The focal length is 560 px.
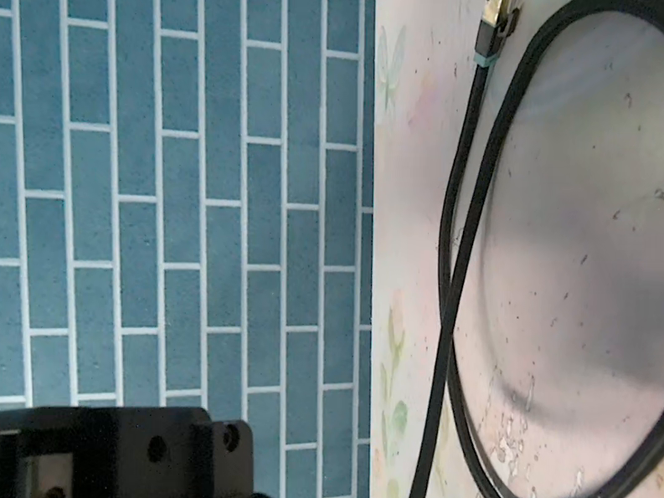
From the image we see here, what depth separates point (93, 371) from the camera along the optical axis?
60.4 centimetres

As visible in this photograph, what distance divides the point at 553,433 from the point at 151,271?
0.483 metres

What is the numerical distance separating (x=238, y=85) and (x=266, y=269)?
0.589ft

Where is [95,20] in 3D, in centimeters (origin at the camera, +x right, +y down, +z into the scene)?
(-21.9, -20.1, 60.5)

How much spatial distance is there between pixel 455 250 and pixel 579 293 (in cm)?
13.4

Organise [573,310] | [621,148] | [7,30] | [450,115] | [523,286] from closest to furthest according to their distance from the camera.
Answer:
[621,148]
[573,310]
[523,286]
[450,115]
[7,30]

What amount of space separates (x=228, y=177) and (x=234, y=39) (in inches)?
5.15

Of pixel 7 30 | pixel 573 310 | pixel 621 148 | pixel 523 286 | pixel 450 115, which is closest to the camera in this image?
pixel 621 148

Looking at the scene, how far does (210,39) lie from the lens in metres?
0.619

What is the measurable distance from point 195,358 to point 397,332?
0.250 metres

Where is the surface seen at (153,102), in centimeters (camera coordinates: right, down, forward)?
(-17.1, -13.2, 61.1)

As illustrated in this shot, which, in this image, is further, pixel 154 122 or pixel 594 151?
pixel 154 122

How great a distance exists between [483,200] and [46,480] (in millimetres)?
223

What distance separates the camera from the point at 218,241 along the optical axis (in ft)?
2.032

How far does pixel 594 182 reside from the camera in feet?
0.616

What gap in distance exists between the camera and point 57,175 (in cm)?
60.0

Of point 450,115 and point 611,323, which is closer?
point 611,323

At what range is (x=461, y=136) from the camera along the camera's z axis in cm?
30.8

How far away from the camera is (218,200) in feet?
2.034

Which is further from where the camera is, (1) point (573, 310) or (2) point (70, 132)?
(2) point (70, 132)

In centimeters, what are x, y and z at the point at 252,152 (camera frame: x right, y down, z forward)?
(-7.7, -9.1, 62.4)

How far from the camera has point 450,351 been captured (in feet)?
1.045

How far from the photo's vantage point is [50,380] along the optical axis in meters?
0.600
